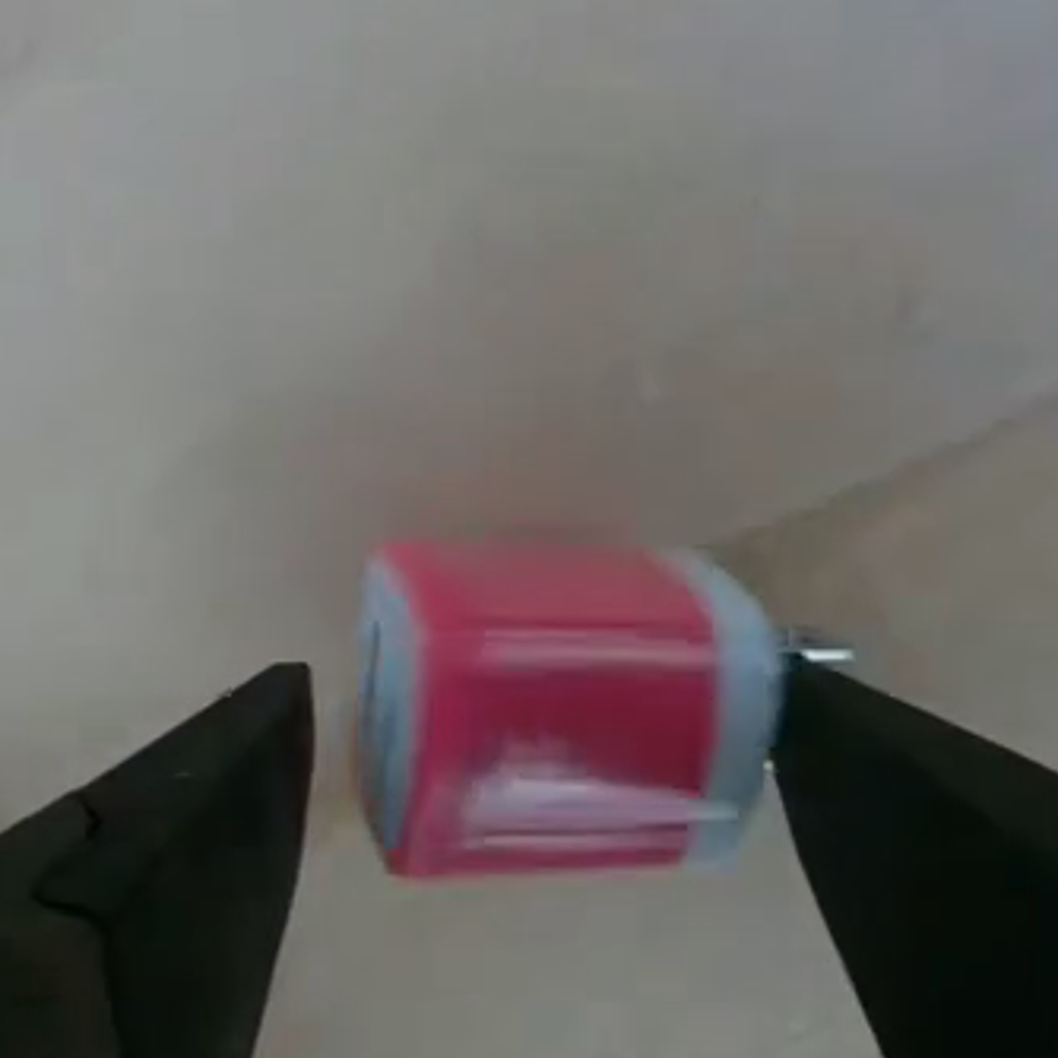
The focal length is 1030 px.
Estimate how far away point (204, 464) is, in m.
0.12
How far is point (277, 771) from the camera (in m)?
0.09
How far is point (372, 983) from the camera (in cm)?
14.0
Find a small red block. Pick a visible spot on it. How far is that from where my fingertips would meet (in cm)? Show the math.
Where the fingertips would meet: at (537, 699), depth ≈ 11.0 cm
Small red block: at (565, 707), depth ≈ 9.3 cm
Forward = object depth − fingertip depth = 9.3 − 11.0 = -1.7 cm
Right of the fingertips ≈ 0.1 cm
Down from the fingertips ≈ -0.2 cm
Total distance = √(forward² + right² + down²) = √((-1.7)² + 0.1² + (-0.2)²) = 1.7 cm
